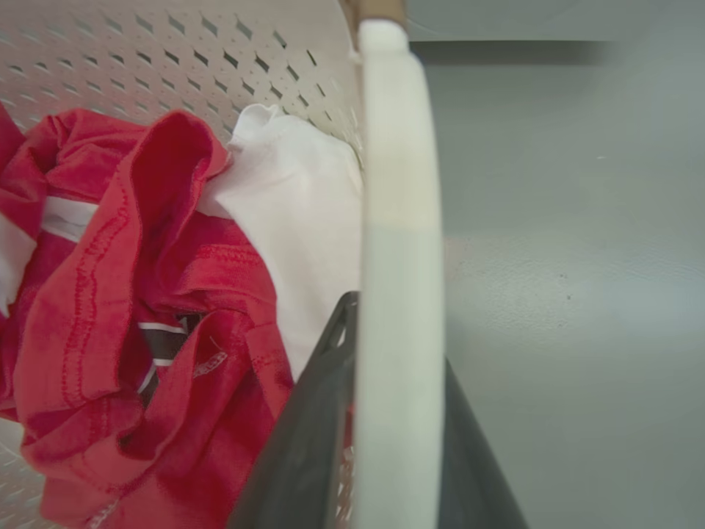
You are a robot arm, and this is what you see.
Tell me how far into the scene point (631, 24) sits, measured from the camera. Answer in inches. Just the number.

7.6

Checking: how far is point (584, 52) from my camera right now (inches)? Just the number.

7.9

Could you estimate how far point (498, 136) is from the camera (inches)? Just the number.

8.2

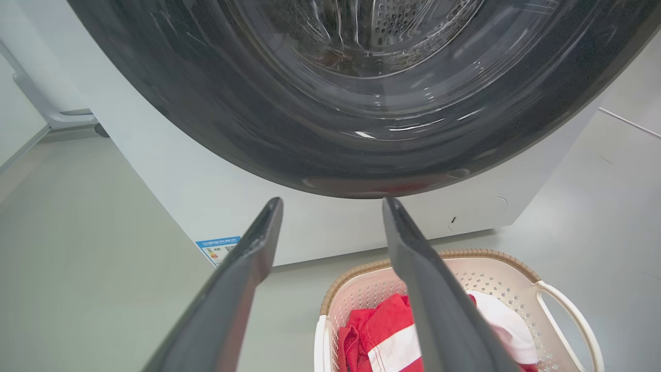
Tell me how far into the scene point (604, 48) sits, measured from the camera. Answer in inches. Just the number.

9.0

Checking: how far is point (541, 56) from my camera right now (inches)? Just the number.

9.6

Could you estimate how far point (493, 75) is from the camera (inches)? Just the number.

10.3

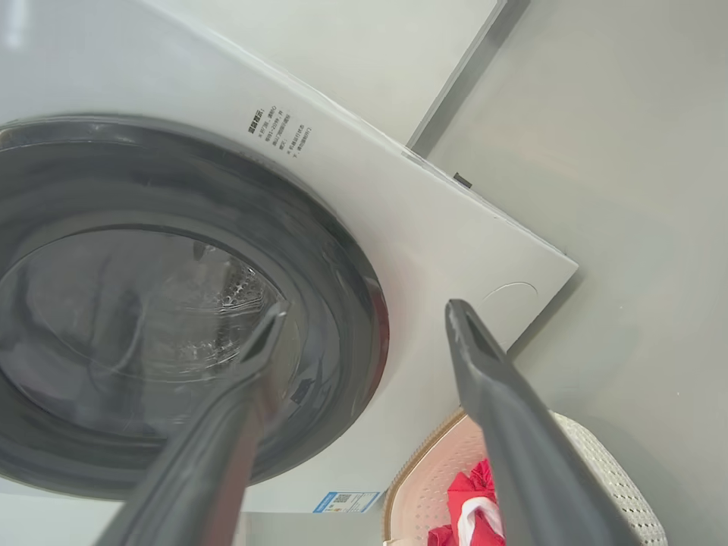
Tell me how far into the scene point (46, 197) sits, measured from the camera. Answer in inches. Just the number.

12.4

Checking: how far is point (667, 226) from my camera right now (inches)? Just the number.

18.3

Could you estimate how far point (585, 349) is from the camera (inches)? Just the number.

19.4

